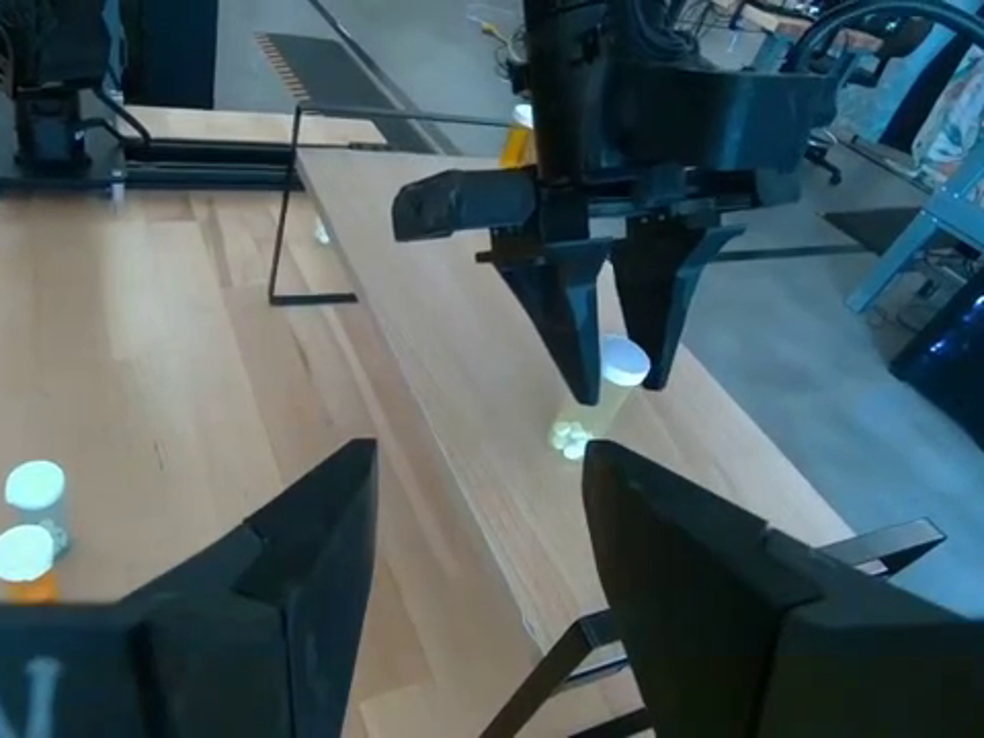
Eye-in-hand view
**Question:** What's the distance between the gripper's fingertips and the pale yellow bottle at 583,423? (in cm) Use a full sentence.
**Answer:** From the end effector fingertips to the pale yellow bottle at 583,423 it is 22.3 centimetres.

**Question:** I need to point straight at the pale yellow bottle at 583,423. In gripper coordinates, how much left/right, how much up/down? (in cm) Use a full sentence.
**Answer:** To center the pale yellow bottle at 583,423 on the tool axis, the gripper moves 7.1 centimetres right and 8.3 centimetres down.

